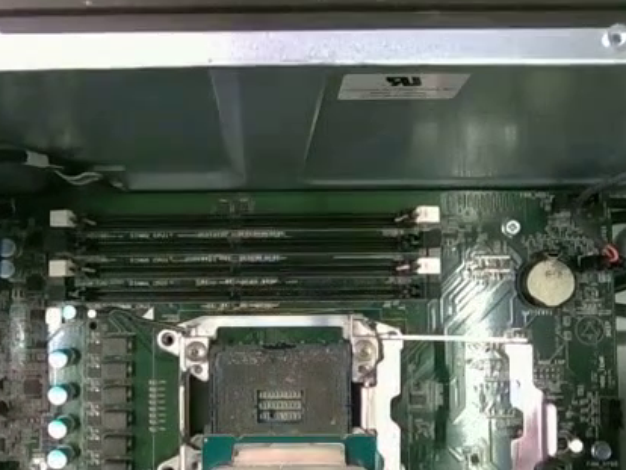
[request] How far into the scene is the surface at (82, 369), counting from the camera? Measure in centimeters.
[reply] 24.2 cm
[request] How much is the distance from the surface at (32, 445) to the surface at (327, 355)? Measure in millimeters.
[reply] 130 mm
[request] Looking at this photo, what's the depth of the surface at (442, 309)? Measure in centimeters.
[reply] 25.9 cm
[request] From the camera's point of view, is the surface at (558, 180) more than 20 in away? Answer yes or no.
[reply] no
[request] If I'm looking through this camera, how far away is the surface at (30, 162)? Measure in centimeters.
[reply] 20.8 cm
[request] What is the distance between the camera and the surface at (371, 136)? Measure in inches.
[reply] 7.7 in
